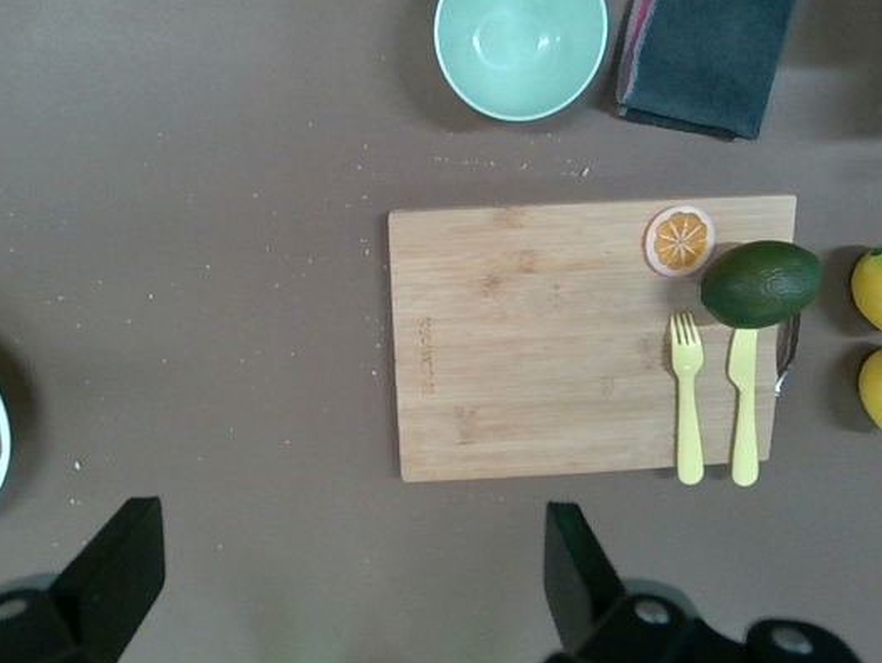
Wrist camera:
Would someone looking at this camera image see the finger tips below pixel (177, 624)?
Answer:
no
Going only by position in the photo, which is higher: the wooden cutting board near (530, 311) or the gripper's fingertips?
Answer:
the wooden cutting board near (530, 311)
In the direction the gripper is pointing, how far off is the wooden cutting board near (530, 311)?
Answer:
36.8 centimeters
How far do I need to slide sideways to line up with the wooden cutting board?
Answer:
11.8 centimeters right
